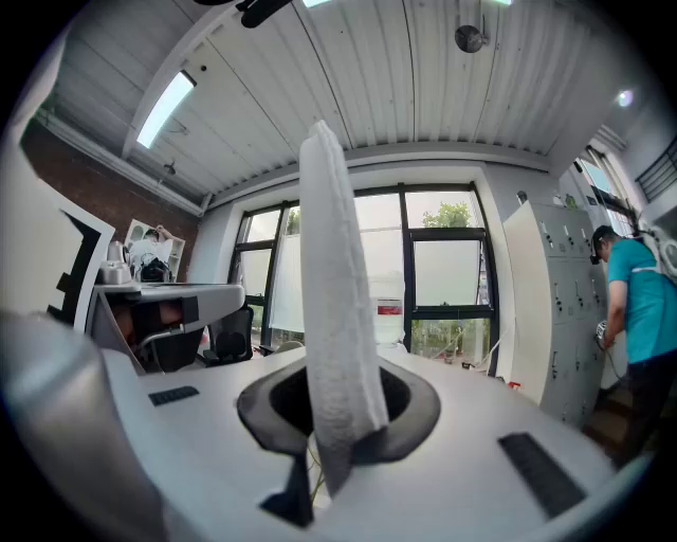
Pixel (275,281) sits seven feet from the camera.
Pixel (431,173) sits five feet from the camera.
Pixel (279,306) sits six feet from the camera.
